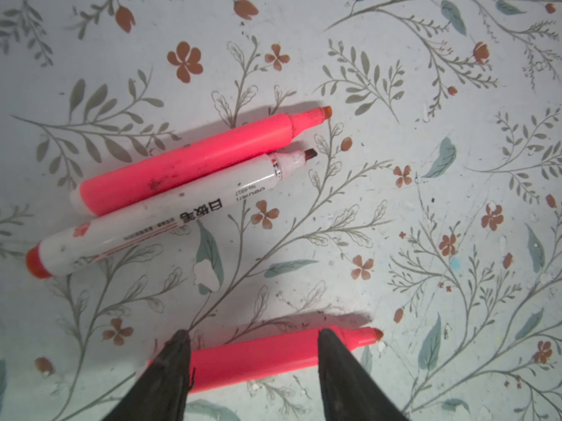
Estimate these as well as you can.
Q1. what is the distance from camera to the floral table at 451,218 minus the distance to point 53,384
A1. 55mm

Q2. Distance, the floral table at 451,218 to the uncapped pink highlighter at 253,362?
A2. 137mm

Q3. please estimate depth for the uncapped pink highlighter at 253,362
A3. 110mm

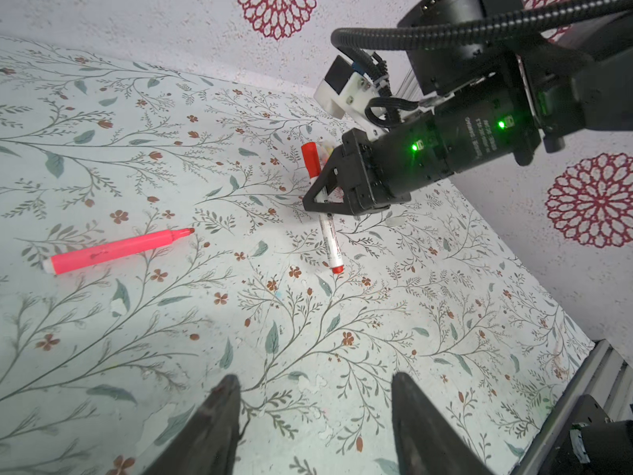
Q4. what is the distance from camera to point 613,184 minus the distance to the floral tabletop at 372,313
A4. 159mm

Q5. Distance, the floral tabletop at 372,313 to the uncapped pink marker at 118,250?
A5. 283mm

Q6. please estimate depth for the uncapped pink marker at 118,250
A6. 255mm

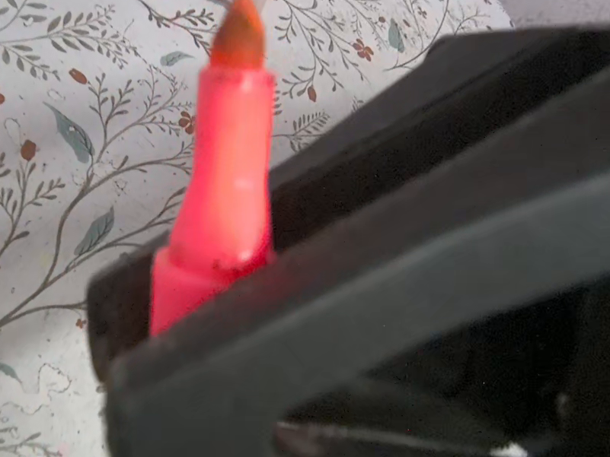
Q7. Distance, point 215,93 to the held pink pen at 222,226?
A7. 15mm

Q8. please estimate depth for point 21,269
A8. 182mm

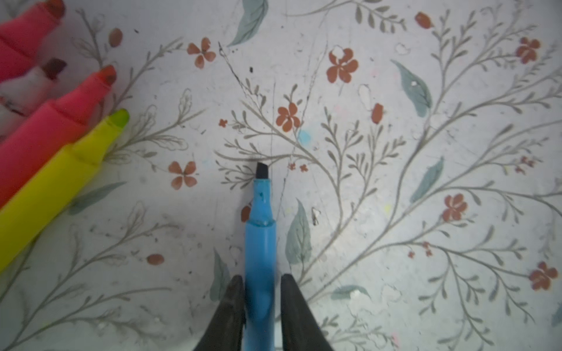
Q9. Distance, point 123,256 to the flower-printed tabletop at 395,152?
A9. 148mm

Q10. please estimate depth for the flower-printed tabletop at 395,152
A10. 104mm

